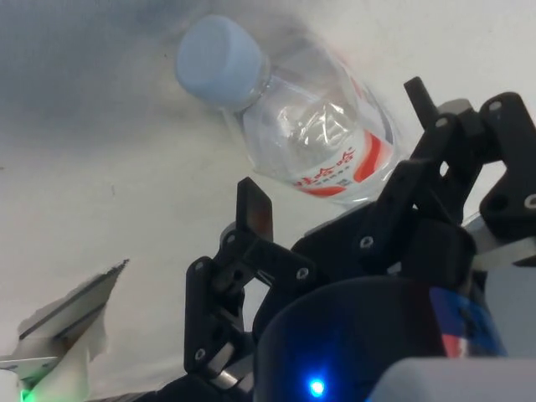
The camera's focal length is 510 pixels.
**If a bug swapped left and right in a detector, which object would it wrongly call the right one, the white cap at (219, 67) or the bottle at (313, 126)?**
the white cap

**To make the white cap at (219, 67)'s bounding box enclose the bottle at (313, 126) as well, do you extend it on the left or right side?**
right

